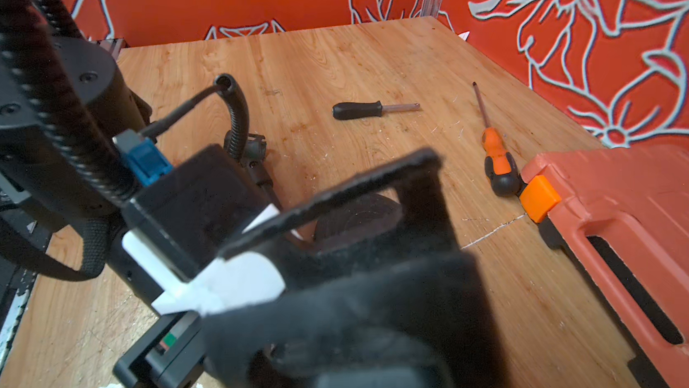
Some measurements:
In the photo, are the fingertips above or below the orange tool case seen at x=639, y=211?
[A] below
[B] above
[A] below
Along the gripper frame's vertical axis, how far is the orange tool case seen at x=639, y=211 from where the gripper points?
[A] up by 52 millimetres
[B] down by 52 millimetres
[B] down by 52 millimetres
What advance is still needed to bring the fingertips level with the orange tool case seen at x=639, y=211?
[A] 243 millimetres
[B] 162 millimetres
[B] 162 millimetres
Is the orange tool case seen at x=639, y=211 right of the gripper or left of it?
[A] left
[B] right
[B] right
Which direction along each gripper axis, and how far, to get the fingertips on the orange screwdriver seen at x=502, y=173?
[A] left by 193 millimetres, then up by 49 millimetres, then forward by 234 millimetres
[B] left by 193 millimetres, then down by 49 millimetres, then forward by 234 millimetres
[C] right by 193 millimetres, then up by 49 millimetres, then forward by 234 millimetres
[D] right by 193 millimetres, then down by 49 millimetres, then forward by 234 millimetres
[D] right by 193 millimetres, then down by 49 millimetres, then forward by 234 millimetres
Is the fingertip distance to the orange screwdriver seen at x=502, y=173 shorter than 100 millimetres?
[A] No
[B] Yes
[A] No
